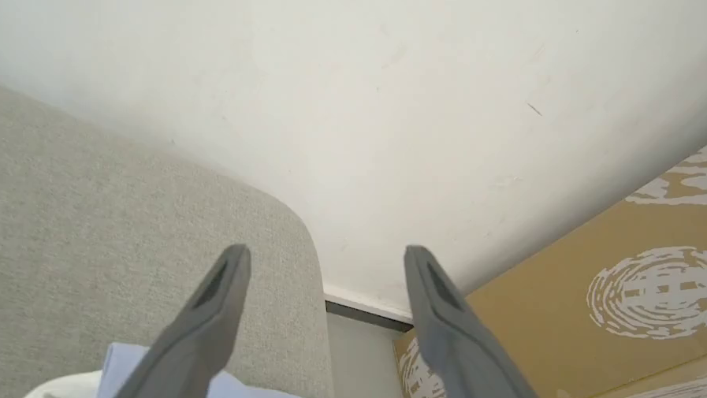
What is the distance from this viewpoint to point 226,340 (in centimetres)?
8.5

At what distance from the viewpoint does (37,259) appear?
0.244m

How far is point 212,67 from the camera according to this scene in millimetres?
453

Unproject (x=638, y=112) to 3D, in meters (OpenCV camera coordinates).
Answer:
(0.420, -0.128, 0.594)

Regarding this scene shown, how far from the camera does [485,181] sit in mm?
656

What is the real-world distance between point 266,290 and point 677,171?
23.85 inches

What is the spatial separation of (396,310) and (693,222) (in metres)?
0.577

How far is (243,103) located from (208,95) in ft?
0.141

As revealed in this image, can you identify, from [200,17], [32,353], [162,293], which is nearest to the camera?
[32,353]

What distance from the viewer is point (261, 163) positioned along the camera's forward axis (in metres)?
0.564

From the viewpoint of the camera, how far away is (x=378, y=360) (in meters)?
0.864

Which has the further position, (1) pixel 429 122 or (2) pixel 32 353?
(1) pixel 429 122

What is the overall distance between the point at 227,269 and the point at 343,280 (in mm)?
736

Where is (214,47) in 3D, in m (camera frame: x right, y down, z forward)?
(-0.159, -0.173, 0.437)

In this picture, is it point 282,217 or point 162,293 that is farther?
point 282,217

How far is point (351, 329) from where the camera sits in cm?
87.6

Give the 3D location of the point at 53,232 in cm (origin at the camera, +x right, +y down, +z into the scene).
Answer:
(-21.5, 2.4, 26.2)

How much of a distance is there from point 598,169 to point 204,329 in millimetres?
744

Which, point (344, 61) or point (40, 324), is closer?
point (40, 324)

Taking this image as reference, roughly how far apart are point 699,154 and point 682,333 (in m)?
0.252

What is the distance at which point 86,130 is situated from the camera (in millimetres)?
346

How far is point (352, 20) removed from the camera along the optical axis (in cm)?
43.8

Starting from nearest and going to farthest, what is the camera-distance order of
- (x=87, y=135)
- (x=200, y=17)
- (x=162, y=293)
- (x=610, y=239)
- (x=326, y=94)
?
1. (x=162, y=293)
2. (x=87, y=135)
3. (x=200, y=17)
4. (x=326, y=94)
5. (x=610, y=239)
